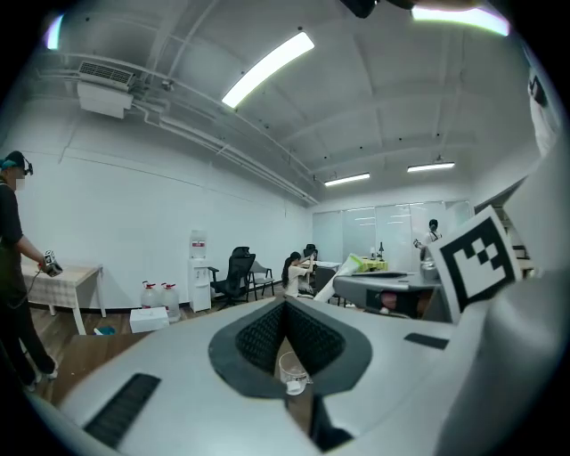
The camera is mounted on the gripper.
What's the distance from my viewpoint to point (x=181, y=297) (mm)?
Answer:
about 2008 mm
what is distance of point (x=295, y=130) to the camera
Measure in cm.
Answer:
about 309.7 cm
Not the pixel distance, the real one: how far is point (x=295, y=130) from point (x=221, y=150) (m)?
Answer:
about 2.020 m
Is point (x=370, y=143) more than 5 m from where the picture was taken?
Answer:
no
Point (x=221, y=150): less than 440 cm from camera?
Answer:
yes
